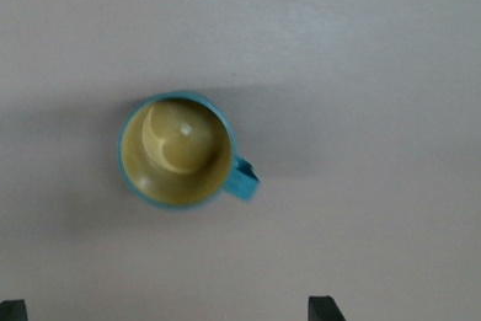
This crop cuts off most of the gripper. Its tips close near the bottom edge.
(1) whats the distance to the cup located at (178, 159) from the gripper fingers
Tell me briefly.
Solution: Distance is 25.8 centimeters.
